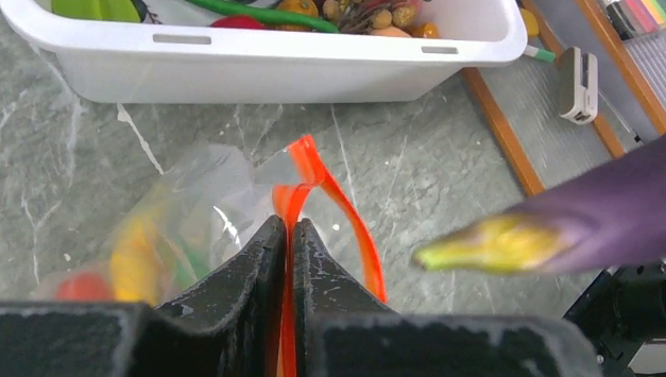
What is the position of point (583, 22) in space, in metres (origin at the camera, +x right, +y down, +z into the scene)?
(0.345, -0.229, 0.637)

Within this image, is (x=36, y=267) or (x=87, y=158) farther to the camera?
(x=87, y=158)

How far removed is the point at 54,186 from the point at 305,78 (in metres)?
0.232

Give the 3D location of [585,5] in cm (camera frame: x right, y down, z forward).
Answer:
(25.2, -18.3, 46.2)

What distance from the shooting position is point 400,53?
36.5cm

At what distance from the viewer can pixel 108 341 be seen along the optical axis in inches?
1.27

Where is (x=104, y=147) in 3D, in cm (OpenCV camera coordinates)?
(-20.3, -3.7, 39.5)

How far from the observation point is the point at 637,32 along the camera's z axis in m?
0.464

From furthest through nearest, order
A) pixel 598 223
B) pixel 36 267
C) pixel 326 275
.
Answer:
pixel 36 267, pixel 598 223, pixel 326 275

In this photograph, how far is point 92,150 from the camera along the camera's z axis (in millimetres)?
390

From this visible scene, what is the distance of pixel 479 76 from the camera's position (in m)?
0.569

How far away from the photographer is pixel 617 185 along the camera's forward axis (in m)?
0.159

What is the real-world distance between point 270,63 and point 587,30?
498 millimetres

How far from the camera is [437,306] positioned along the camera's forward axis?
0.474 meters

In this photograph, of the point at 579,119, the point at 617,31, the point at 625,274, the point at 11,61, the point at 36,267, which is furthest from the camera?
the point at 579,119

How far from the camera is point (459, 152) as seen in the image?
1.796 ft

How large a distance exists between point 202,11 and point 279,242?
420mm

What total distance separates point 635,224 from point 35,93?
439 millimetres

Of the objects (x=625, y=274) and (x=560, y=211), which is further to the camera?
(x=625, y=274)

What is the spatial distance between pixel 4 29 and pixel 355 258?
389mm

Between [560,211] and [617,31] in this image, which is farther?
[617,31]

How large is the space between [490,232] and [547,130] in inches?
20.30

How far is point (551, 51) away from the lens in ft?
2.107
